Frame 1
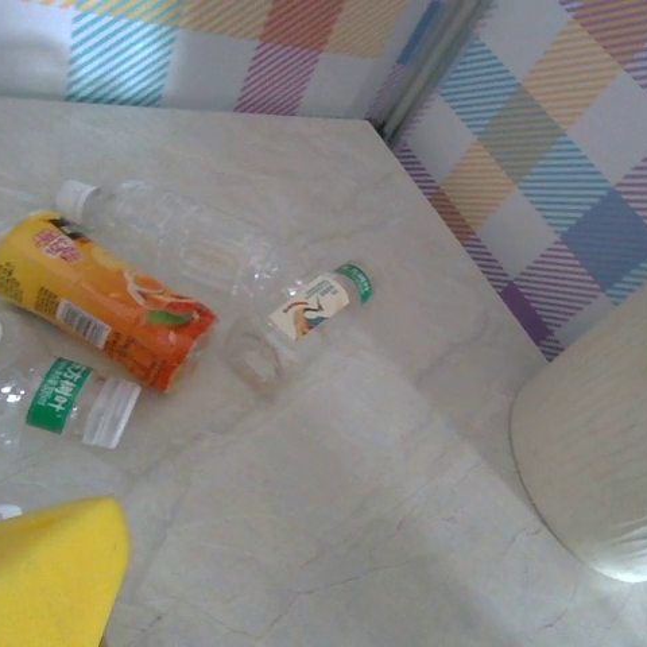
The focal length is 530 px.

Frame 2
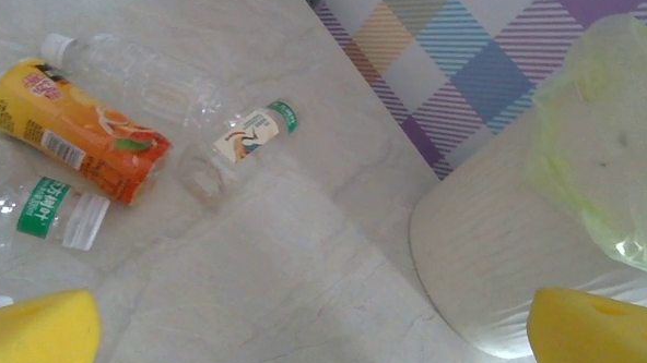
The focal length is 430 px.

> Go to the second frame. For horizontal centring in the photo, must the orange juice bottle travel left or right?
Right.
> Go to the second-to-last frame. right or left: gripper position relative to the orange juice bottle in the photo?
Right.
